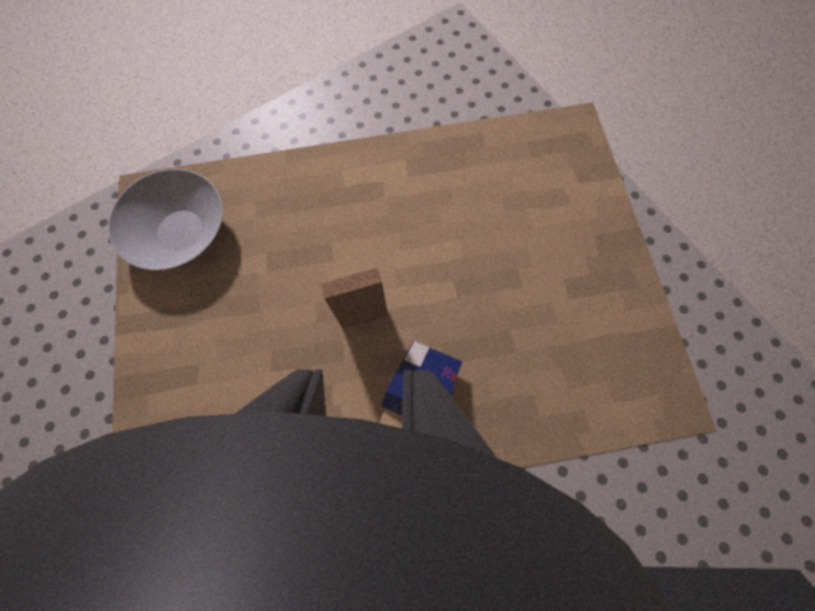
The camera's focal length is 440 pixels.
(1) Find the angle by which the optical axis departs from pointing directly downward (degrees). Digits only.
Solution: 18
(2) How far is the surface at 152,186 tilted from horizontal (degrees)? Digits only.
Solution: 46
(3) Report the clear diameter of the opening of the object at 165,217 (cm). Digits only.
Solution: 13.0
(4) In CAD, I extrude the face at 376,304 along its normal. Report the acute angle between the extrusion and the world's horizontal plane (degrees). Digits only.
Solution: 0
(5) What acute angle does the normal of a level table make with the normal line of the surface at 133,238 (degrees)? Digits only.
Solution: 41
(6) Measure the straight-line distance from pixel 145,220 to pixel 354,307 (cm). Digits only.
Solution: 30.2
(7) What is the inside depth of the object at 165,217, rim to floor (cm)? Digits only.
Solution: 3.4
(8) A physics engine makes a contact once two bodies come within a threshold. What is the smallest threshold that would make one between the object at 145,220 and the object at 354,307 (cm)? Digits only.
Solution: 16.5
